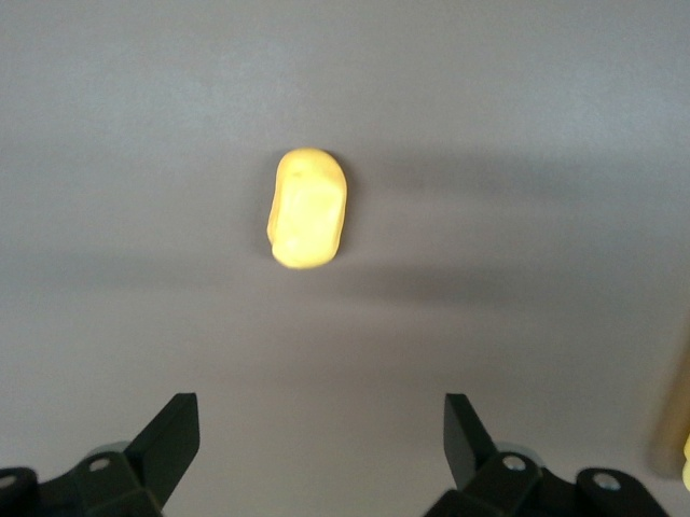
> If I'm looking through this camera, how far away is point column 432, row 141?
Around 32.5 centimeters.
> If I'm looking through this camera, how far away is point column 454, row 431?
Around 13.4 centimeters.
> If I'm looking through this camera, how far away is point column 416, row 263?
Around 35.3 centimeters.
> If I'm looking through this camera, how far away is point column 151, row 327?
Around 37.3 centimeters.
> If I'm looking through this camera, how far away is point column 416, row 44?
Around 30.6 centimeters.
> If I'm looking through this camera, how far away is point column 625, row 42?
Around 30.3 centimeters.
